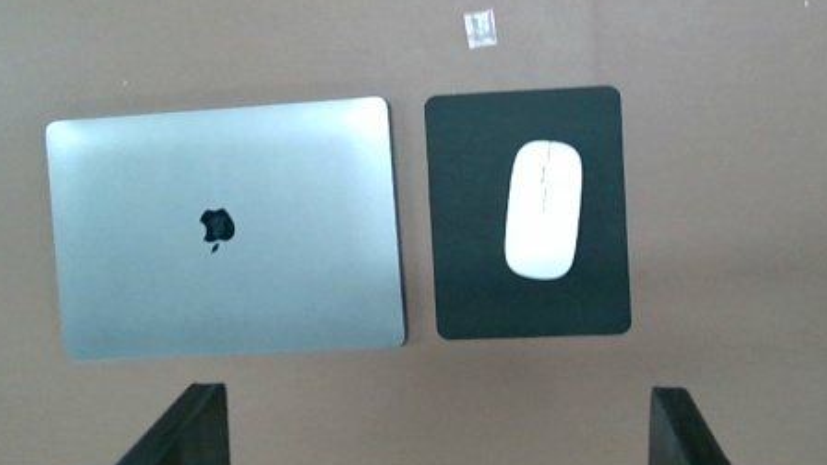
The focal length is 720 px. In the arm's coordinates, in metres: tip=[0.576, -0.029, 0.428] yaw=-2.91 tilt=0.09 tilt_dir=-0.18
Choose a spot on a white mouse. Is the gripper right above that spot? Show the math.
White mouse: at (547, 166)
Where the gripper would land: (519, 181)
Offset right in the picture ≈ 0.022 m
Offset up in the picture ≈ 0.012 m
Picture right, in the arm's axes = (cos(yaw), sin(yaw)) = (cos(-2.91), sin(-2.91)) = (-0.973, -0.230)
Picture up, in the arm's axes = (-sin(yaw), cos(yaw)) = (0.230, -0.973)
Move = offset right · picture right + offset up · picture up = 0.022 · (-0.973, -0.230) + 0.012 · (0.230, -0.973) = (-0.019, -0.017) m
Goal = tip + move = (0.576, -0.029) + (-0.019, -0.017) = (0.557, -0.046) m
Distance to move = √((-0.019)² + (-0.017)²) = 0.025 m
Lined up (within 0.02 m)? 0.025 ≥ 0.02, so no
